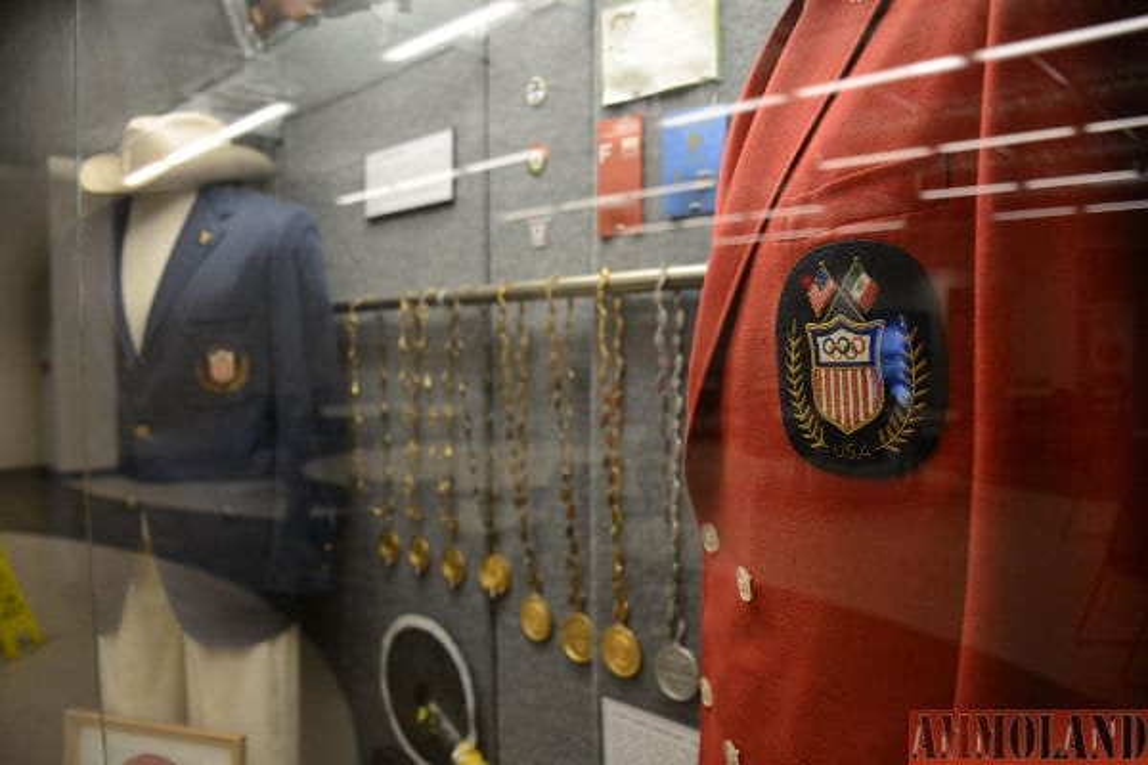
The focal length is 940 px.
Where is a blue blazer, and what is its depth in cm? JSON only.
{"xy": [232, 408], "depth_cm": 141.1}
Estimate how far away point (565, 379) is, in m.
1.39
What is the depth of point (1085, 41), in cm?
77.9
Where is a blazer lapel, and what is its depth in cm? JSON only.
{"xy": [190, 253], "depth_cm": 141.4}
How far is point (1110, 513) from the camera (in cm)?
77.8
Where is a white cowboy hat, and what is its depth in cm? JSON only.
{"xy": [173, 157], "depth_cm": 141.8}
